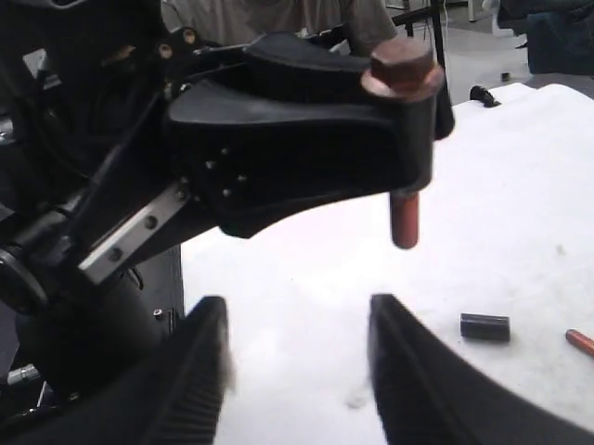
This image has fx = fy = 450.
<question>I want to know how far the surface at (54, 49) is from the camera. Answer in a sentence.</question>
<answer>I'd say 17 centimetres.</answer>
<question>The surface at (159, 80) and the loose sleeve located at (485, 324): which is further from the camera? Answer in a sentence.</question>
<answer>I think the loose sleeve located at (485, 324).</answer>
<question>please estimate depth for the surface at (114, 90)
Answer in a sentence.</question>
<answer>That's 18 centimetres.</answer>
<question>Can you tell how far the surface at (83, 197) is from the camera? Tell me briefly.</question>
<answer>About 14 centimetres from the camera.</answer>
